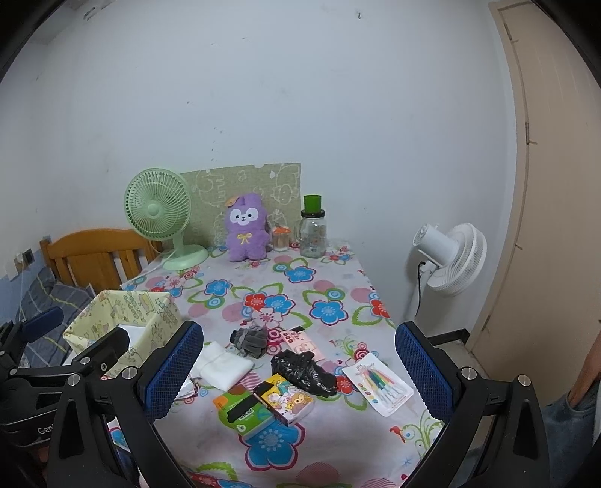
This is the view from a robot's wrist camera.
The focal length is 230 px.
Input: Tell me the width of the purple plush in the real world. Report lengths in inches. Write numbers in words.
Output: Five inches.
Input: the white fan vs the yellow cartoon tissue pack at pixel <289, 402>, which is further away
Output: The white fan.
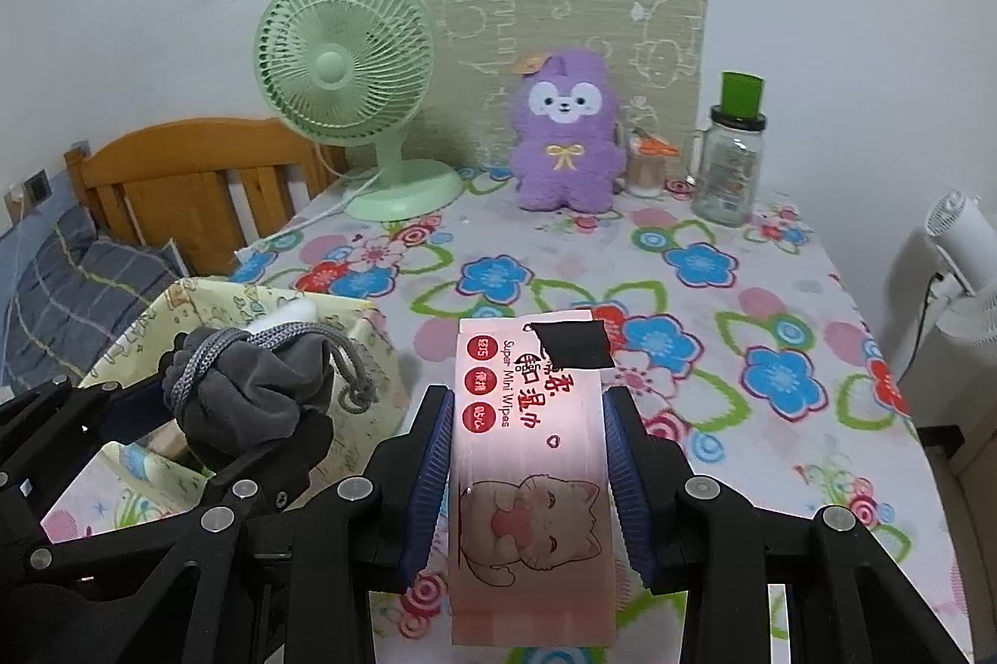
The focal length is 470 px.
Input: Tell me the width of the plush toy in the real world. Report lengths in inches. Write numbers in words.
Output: Five inches.
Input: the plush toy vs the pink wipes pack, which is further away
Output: The plush toy.
